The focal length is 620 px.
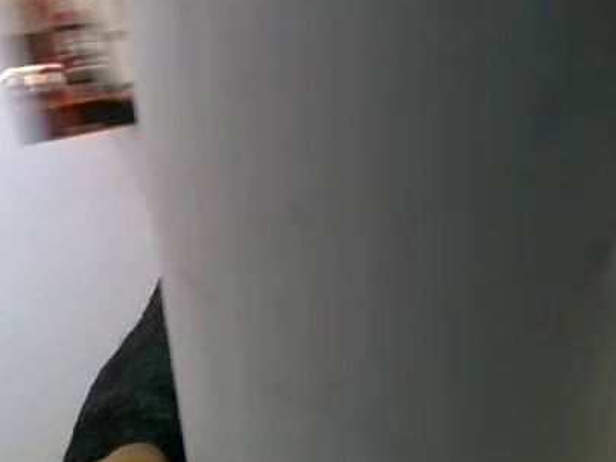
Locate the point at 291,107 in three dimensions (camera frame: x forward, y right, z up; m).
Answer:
(0.046, -0.001, 0.009)

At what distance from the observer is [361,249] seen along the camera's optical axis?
0.05 metres

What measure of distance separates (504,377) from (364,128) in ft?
0.08

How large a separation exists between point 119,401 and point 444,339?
0.04 meters

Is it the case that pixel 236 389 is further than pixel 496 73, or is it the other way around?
pixel 236 389

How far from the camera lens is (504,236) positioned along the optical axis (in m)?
0.05

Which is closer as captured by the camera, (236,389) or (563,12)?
(563,12)

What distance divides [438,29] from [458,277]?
2.0 centimetres

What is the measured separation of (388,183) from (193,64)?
1.9 centimetres

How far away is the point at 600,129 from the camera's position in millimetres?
43

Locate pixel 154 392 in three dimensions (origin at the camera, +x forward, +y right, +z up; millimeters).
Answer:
(68, -17, -18)

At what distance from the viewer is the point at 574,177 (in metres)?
0.04

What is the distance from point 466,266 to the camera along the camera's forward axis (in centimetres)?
4.9

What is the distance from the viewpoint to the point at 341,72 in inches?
1.69

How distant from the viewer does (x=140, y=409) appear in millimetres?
68

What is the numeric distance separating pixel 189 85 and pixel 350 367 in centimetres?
2.8

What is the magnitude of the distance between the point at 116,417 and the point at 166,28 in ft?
0.14

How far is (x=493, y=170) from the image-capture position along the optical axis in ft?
0.15

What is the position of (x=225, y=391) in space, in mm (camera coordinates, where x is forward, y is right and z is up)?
(64, -8, -16)

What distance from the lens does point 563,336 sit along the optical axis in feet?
0.17
